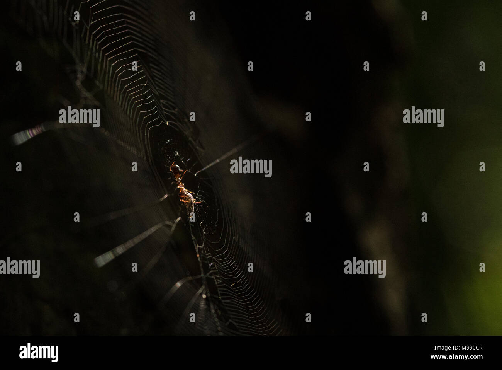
Actual length of the spider at (x=181, y=186), please. 0.6 inches
Where along the depth axis is the spider at (x=181, y=186), counting from the camera? 4.2 inches
